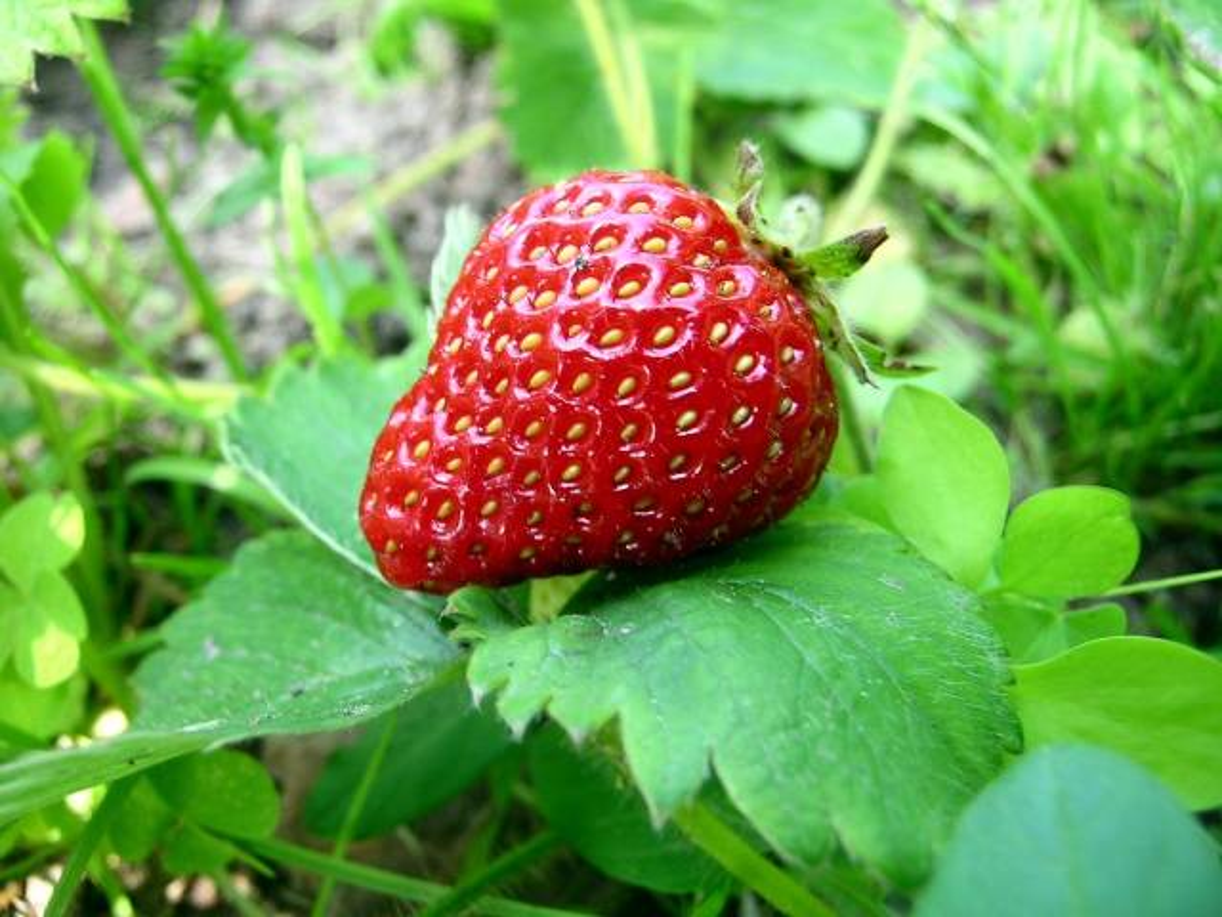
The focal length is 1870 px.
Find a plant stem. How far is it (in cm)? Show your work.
Location: (151, 193)
Endpoints: (79, 21), (239, 377)
Size in the image = √((239 - 79)² + (377 - 21)²) = 390 px
Actual size ≈ 3.5 cm
Depth = focal length × actual size / size in the image = 1870 × 3.5 / 390 = 16.8 cm
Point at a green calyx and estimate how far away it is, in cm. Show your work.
Location: (818, 274)
Endpoints: (739, 146), (890, 375)
Size in the image = √((890 - 739)² + (375 - 146)²) = 274 px
Actual size ≈ 2.0 cm
Depth = focal length × actual size / size in the image = 1870 × 2.0 / 274 = 13.6 cm
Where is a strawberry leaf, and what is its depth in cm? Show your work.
Location: (781, 688)
Endpoints: (480, 646), (1014, 726)
Size in the image = √((1014 - 480)² + (726 - 646)²) = 540 px
Actual size ≈ 3.4 cm
Depth = focal length × actual size / size in the image = 1870 × 3.4 / 540 = 11.8 cm
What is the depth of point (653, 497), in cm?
13.1
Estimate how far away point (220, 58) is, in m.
0.166
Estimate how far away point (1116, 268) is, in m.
0.199
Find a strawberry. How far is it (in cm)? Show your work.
Location: (602, 394)
Endpoints: (369, 539), (785, 276)
Size in the image = √((785 - 369)² + (539 - 276)²) = 492 px
Actual size ≈ 3.5 cm
Depth = focal length × actual size / size in the image = 1870 × 3.5 / 492 = 13.3 cm
